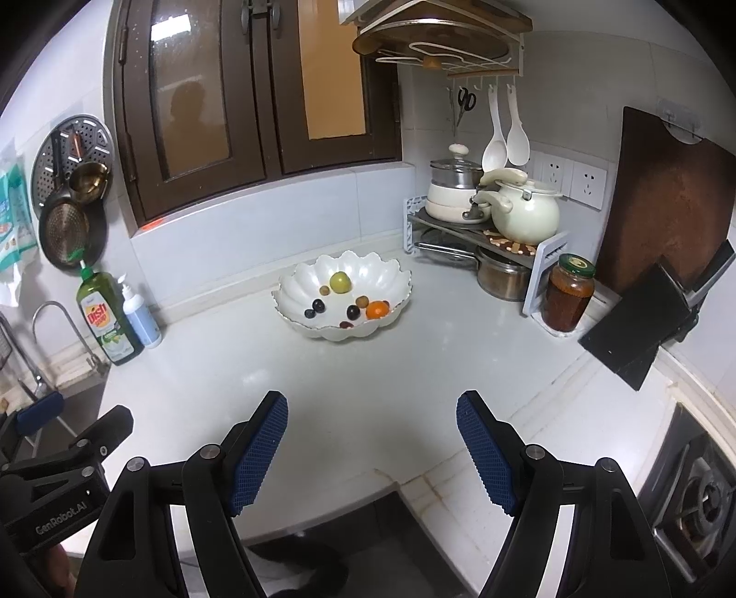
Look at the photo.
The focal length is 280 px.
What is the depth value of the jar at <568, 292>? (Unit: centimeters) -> around 43.8 centimeters
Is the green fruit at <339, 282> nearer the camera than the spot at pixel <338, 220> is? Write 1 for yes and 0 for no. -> 1
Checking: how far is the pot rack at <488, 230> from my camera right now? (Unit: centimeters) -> around 58.9 centimeters
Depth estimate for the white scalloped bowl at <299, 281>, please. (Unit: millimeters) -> around 624 millimeters
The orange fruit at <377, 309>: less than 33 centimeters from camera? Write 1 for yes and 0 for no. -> 0
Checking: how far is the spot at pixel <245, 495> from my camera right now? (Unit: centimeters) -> around 6.6 centimeters
